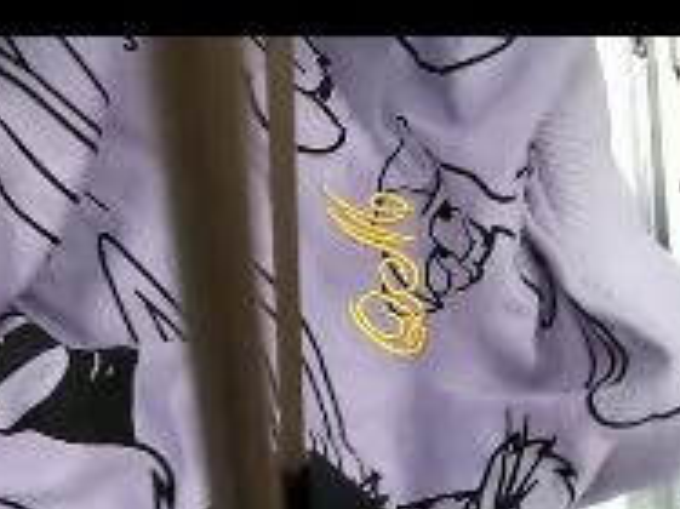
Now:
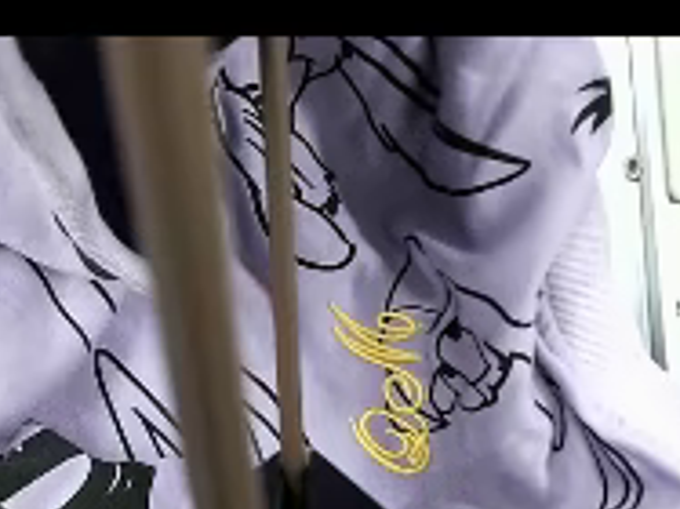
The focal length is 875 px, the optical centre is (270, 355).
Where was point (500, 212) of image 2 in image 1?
[482, 87]
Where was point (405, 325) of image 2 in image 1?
[398, 206]
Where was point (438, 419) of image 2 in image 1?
[434, 302]
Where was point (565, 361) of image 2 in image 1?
[554, 238]
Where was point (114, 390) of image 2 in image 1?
[118, 274]
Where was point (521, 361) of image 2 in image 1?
[503, 235]
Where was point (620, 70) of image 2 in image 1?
out of view
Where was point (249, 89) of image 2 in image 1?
out of view
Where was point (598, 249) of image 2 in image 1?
[590, 123]
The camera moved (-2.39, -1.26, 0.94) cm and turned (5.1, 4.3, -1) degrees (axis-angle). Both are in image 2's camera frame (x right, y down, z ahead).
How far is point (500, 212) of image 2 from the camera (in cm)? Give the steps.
In image 1: (482, 87)
Lens distortion: small
Corrected for the turn = (482, 87) rotated by (-5.1, -4.3, 1) degrees = (413, 177)
Parallax in x = 413 - 500 = -87 px
Pixels from centre = 413 - 270 = 143 px
Depth = (focal length * move right - pixels from centre * move ahead) / parallax = (875 * (-2.39) - 143 * 0.94) / (-87) = (-2091.25 - 134.42) / (-87) = -2225.67 / (-87) = 25.6 cm
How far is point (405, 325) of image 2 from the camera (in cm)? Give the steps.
In image 1: (398, 206)
Lens distortion: small
Corrected for the turn = (398, 206) rotated by (-5.1, -4.3, 1) degrees = (332, 288)
Parallax in x = 332 - 405 = -73 px
Pixels from centre = 332 - 270 = 62 px
Depth = (focal length * move right - pixels from centre * move ahead) / parallax = (875 * (-2.39) - 62 * 0.94) / (-73) = (-2091.25 - 58.28) / (-73) = -2149.53 / (-73) = 29.4 cm
